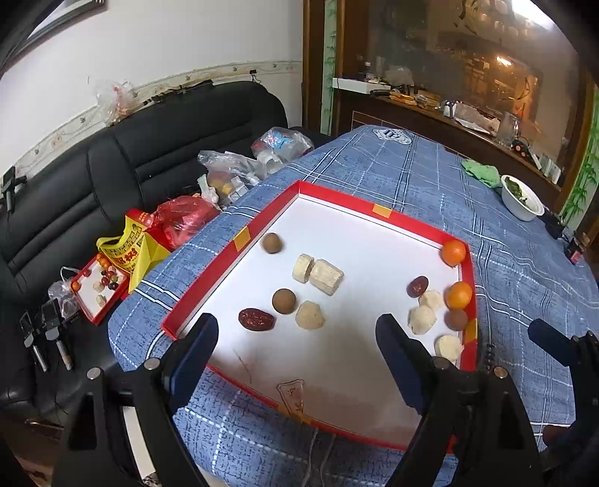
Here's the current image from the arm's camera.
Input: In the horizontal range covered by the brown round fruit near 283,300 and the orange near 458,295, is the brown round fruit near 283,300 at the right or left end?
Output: left
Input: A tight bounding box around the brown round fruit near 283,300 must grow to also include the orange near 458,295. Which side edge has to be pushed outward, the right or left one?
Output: right
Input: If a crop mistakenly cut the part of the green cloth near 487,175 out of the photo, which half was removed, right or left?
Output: right
